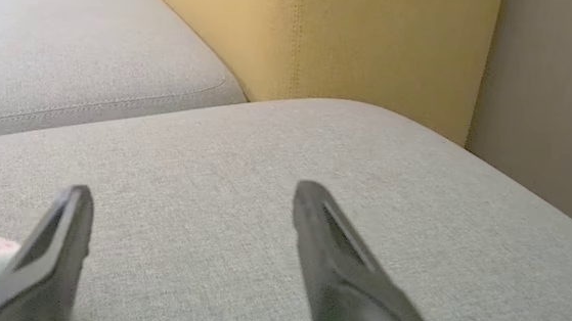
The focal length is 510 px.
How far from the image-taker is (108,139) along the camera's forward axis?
41.8 cm

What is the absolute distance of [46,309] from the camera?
7.9 centimetres

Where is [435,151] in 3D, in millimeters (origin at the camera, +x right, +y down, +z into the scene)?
(118, -7, 440)

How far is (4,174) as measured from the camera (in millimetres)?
350

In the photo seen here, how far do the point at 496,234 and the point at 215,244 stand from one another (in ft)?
0.572

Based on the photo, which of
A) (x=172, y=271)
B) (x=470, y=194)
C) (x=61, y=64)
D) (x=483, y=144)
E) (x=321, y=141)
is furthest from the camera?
(x=483, y=144)

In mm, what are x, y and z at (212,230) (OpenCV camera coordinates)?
(-45, 43, 309)

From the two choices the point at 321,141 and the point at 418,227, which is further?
the point at 321,141

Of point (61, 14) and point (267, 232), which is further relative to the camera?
point (61, 14)

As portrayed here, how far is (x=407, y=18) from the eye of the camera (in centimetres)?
65.0

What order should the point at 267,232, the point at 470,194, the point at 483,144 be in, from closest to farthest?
the point at 267,232 → the point at 470,194 → the point at 483,144

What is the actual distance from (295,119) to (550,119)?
378 millimetres

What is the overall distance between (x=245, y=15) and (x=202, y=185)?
418mm

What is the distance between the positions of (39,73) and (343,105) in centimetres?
39.3

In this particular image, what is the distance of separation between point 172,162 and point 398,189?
0.541 ft

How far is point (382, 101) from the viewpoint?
69.6cm

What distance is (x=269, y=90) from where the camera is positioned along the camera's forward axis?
0.682 meters

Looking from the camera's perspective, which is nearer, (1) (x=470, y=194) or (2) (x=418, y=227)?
(2) (x=418, y=227)

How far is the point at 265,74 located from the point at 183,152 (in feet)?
1.012

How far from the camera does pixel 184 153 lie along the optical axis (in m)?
0.396

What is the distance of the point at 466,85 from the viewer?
28.93 inches

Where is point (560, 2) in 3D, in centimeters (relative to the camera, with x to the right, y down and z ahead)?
(31.2, -18.3, 64.6)

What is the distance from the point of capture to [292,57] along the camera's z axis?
0.645 meters
